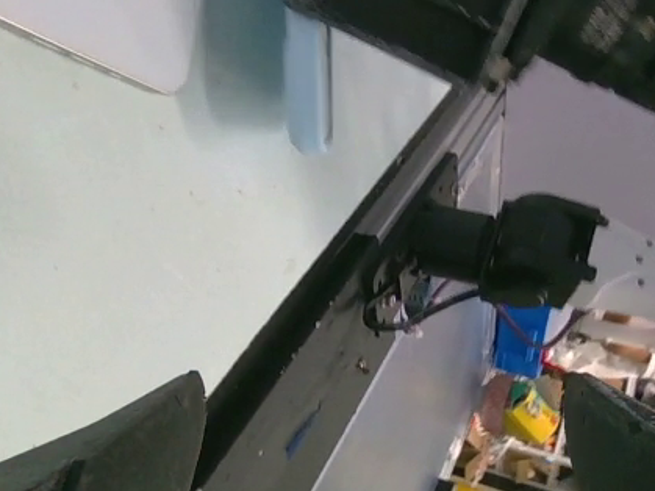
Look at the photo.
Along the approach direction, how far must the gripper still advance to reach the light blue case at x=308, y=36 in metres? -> 0.177 m.
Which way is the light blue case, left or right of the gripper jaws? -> Left.
